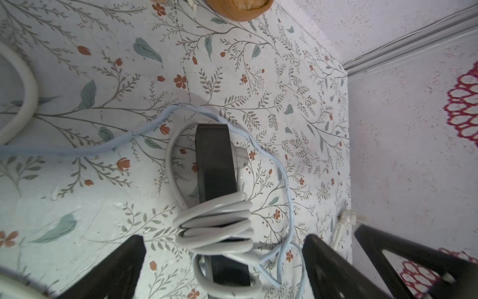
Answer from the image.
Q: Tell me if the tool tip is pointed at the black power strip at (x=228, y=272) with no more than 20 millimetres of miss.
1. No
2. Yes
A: 1.
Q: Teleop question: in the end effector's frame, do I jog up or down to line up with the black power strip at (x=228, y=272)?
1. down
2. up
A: 1.
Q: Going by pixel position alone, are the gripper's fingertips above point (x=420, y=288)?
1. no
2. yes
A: 2.
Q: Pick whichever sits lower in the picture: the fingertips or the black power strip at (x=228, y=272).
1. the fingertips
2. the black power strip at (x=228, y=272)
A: 2.
